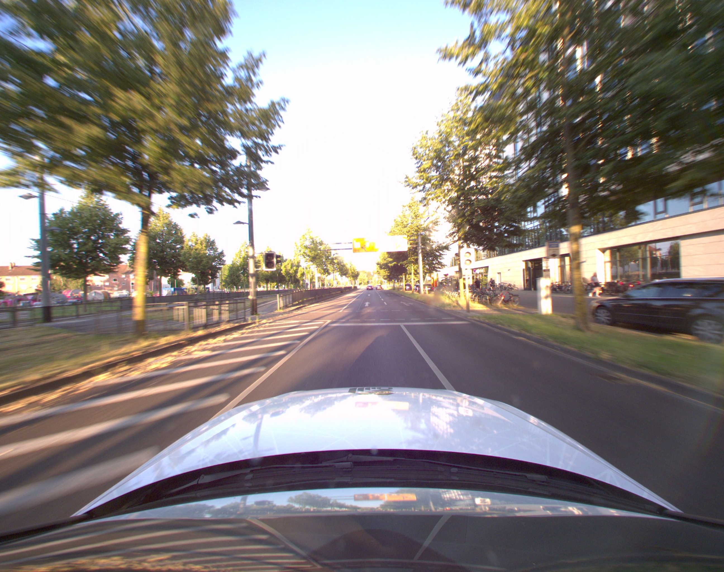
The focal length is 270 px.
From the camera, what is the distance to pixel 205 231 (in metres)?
47.7

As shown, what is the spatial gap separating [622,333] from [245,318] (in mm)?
13024

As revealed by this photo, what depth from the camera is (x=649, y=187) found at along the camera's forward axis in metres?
6.15

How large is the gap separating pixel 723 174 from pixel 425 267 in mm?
31032

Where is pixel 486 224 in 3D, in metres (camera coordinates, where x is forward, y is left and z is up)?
(16.09, -7.09, 3.47)

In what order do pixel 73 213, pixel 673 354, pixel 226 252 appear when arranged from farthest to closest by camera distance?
1. pixel 226 252
2. pixel 73 213
3. pixel 673 354

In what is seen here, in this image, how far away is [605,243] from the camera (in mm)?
21422

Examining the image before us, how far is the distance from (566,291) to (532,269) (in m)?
9.21

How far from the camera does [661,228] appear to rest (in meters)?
17.3

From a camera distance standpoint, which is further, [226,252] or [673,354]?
[226,252]

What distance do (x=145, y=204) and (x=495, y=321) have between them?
1003 cm

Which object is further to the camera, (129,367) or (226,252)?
(226,252)

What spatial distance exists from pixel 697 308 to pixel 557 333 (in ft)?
9.43

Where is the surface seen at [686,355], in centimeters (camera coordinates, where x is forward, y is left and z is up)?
(452, -533, -118)

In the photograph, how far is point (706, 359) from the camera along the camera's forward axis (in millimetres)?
4300

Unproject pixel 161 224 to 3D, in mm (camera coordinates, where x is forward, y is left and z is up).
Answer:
(36547, 27759, 7972)

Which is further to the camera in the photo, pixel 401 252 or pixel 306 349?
pixel 401 252

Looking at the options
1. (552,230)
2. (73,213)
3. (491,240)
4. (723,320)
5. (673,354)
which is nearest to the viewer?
(673,354)

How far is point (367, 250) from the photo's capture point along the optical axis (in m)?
31.7

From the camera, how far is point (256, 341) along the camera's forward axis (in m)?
7.49

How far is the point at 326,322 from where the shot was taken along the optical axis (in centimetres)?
1102

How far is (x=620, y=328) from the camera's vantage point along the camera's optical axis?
739 centimetres

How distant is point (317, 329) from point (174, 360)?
437cm
